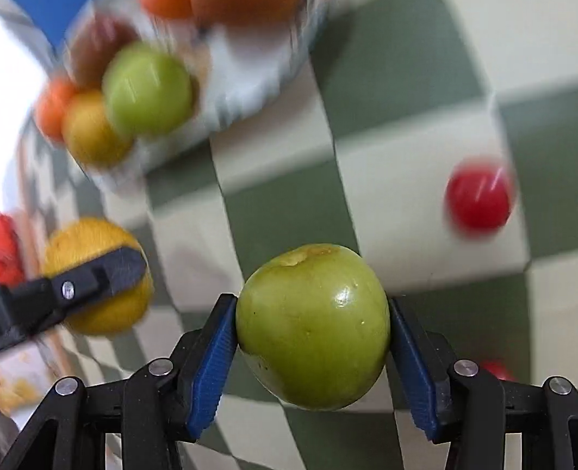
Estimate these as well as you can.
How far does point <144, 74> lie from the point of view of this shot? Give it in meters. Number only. 0.160
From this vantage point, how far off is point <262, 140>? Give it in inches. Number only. 7.4
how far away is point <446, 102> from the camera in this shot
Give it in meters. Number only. 0.134
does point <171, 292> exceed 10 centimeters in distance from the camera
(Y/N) Y.
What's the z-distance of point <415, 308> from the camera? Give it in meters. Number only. 0.159
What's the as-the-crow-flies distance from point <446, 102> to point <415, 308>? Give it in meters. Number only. 0.102
